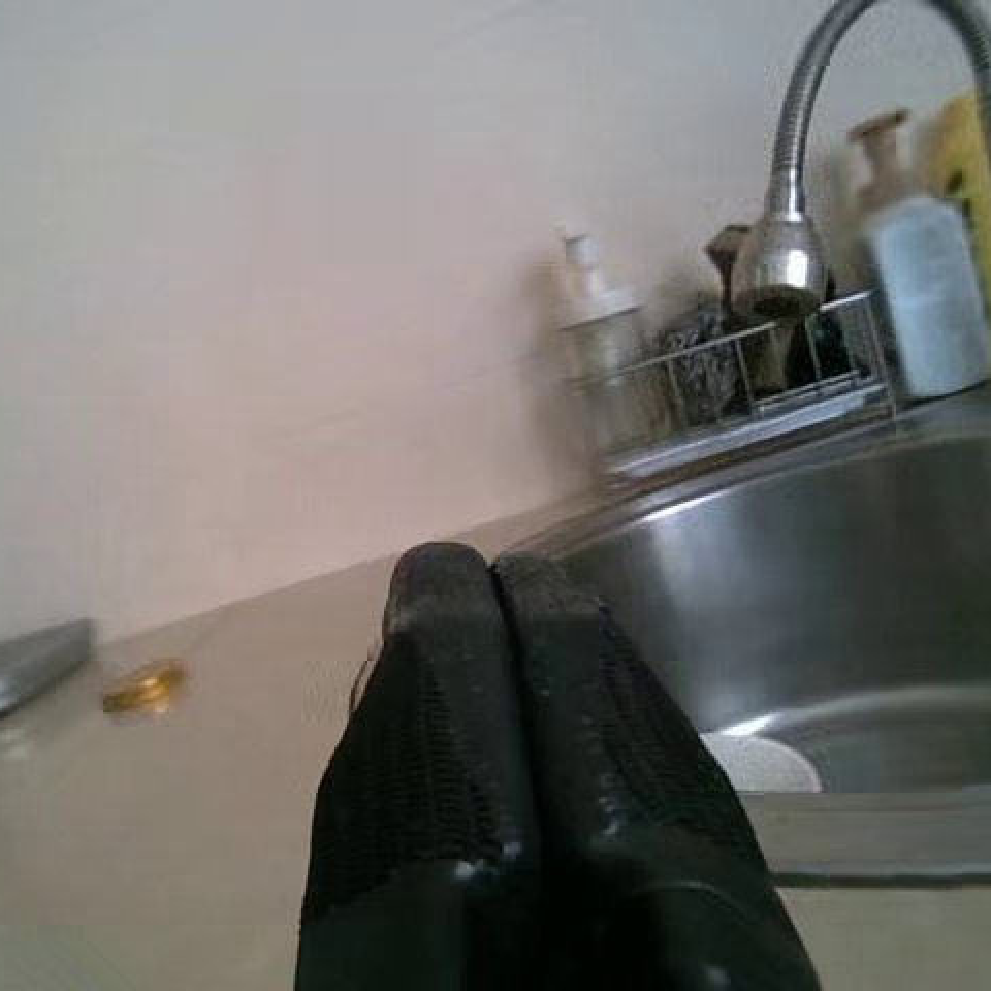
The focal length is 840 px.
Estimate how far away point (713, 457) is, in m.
0.56
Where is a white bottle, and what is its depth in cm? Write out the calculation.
Pixel: (917, 242)
Endpoints: (884, 117), (956, 390)
Size in pixels = √((956 − 884)² + (390 − 117)²) = 282 px
Real size ≈ 18.6 cm
Depth = focal length × real size / size in pixels = 840 × 18.6 / 282 = 55.4 cm
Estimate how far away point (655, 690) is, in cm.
7.1
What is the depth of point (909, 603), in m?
0.50
